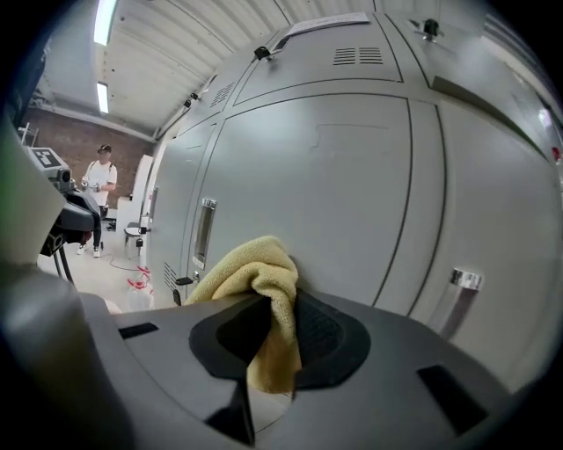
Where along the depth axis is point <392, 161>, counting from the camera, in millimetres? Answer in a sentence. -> The distance from the camera to point <392, 161> is 81 millimetres.
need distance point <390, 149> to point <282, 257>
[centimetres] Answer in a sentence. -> The estimated distance from point <282, 257> to point <390, 149> is 12.6 centimetres.
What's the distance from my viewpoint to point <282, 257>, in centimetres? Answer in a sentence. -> The z-distance from the camera to point <282, 257> is 10.7 centimetres.
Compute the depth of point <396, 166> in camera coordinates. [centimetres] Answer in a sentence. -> The range from the camera to point <396, 166> is 8.0 centimetres.
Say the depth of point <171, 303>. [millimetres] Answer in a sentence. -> The estimated depth of point <171, 303> from the camera is 241 millimetres.
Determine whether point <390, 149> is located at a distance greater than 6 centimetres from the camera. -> Yes.
